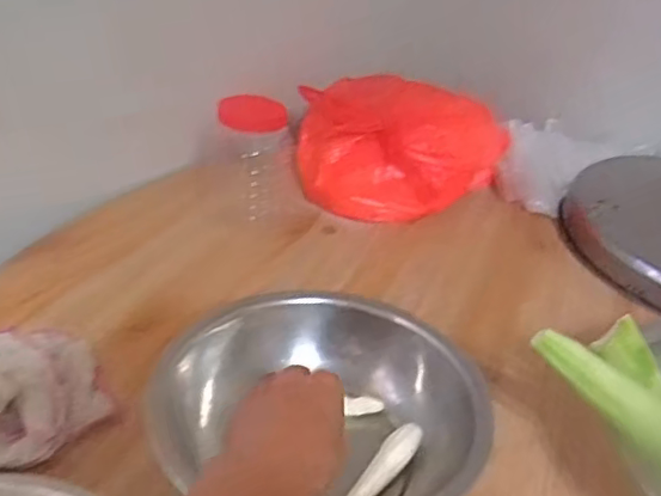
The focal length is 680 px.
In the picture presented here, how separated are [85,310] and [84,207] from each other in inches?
6.59

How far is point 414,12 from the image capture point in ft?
3.77

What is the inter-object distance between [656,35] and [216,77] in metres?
0.72

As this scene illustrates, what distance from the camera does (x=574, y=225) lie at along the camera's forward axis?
949 mm

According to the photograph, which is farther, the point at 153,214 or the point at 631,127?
the point at 631,127

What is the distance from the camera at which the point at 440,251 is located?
896 mm

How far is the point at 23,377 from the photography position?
1.952ft

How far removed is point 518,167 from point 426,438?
1.974 feet

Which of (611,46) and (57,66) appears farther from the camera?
(611,46)

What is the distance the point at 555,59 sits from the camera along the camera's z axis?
1108 mm

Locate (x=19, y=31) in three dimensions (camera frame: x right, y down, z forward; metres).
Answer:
(-0.338, -0.235, 0.743)

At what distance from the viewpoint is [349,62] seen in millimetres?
1219

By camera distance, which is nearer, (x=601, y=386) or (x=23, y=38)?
(x=601, y=386)

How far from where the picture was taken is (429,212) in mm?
953

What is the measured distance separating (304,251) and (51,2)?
1.352ft

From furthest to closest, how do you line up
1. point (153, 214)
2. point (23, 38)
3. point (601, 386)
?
point (153, 214), point (23, 38), point (601, 386)

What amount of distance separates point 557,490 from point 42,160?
65.3 cm

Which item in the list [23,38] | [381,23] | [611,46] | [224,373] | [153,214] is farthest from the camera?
[381,23]

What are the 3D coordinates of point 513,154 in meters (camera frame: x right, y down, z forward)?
(0.297, -0.151, 1.090)

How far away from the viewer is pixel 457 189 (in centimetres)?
99.6

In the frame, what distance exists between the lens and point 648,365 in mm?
560

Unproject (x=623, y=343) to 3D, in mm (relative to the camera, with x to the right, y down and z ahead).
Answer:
(240, 78, 549)

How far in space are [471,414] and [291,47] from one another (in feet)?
2.77
